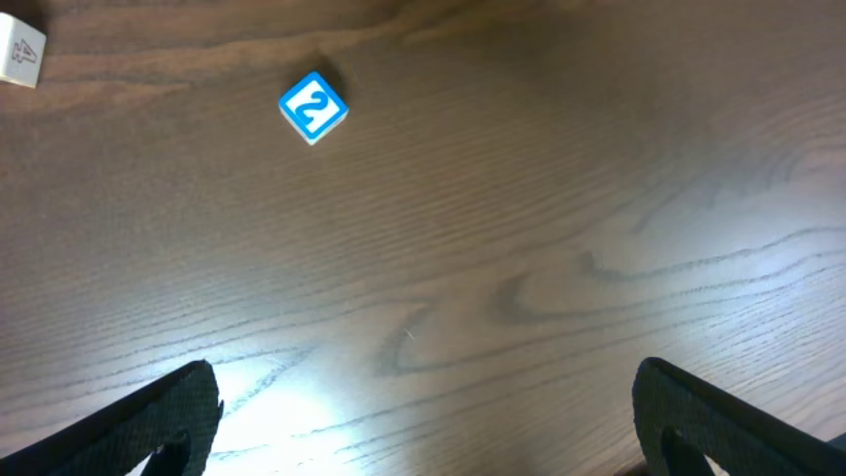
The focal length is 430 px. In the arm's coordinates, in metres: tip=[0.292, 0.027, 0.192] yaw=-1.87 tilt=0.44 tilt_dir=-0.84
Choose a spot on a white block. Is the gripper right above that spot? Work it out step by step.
White block: at (21, 39)
Going straight down, the gripper lands at: (348, 271)
Error right in the picture ≈ -0.170 m
Error up in the picture ≈ 0.128 m
Picture right, in the arm's axes = (cos(yaw), sin(yaw)) = (cos(-1.87), sin(-1.87)) = (-0.295, -0.956)
Picture up, in the arm's axes = (-sin(yaw), cos(yaw)) = (0.956, -0.295)
Move = error right × picture right + error up × picture up = -0.170 × (-0.295, -0.956) + 0.128 × (0.956, -0.295) = (0.173, 0.125) m
Goal = tip + move = (0.292, 0.027) + (0.173, 0.125) = (0.465, 0.152) m
Length of the move = √(0.173² + 0.125²) = 0.213 m
Lined up (within 0.02 m)? 0.213 ≥ 0.02, so no
